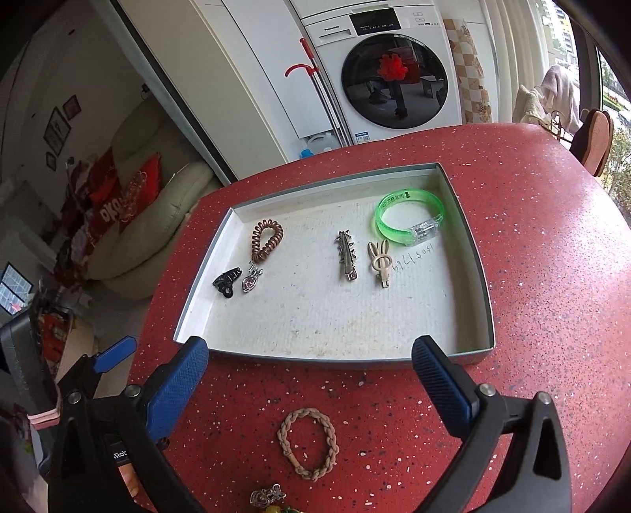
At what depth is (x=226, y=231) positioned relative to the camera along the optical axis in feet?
1.071

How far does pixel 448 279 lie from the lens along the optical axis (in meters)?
0.184

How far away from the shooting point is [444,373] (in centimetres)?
7.6

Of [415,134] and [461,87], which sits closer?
[415,134]

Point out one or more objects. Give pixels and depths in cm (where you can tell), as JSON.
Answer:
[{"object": "red table", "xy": [551, 276]}, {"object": "braided tan bracelet", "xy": [309, 442]}, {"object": "copper coil band", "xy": [266, 240]}, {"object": "tray", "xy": [469, 253], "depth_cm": 16.7}]

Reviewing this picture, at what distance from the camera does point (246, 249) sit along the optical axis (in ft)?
1.043

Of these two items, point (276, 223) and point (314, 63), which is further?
point (314, 63)

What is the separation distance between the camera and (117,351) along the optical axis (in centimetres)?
17.9

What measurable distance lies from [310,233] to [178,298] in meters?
0.223

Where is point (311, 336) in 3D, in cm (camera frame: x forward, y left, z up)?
(20.8, -0.3, -5.9)

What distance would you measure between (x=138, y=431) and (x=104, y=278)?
1.557 metres

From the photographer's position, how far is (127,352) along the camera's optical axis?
19.0cm

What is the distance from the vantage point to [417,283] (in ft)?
0.641

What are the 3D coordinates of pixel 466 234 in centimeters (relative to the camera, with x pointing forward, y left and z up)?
(17.2, -13.3, 3.0)

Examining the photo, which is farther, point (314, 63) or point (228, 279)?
point (314, 63)

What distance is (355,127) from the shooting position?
1.019 m

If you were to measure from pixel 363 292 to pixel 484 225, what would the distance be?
149 mm

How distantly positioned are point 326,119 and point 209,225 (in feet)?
3.129
